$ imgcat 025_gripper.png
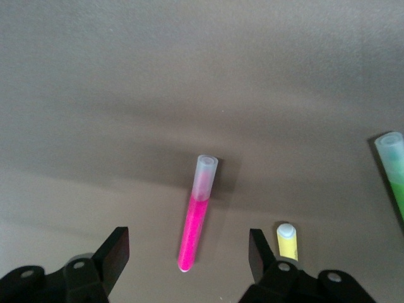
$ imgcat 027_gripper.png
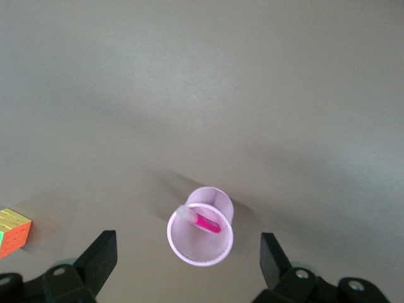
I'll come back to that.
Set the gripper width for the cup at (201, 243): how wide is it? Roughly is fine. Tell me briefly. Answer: The cup at (201, 243) has a width of 9 centimetres.
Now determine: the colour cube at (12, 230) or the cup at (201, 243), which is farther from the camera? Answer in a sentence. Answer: Comparing the cup at (201, 243) and the colour cube at (12, 230), the more distant object is the colour cube.
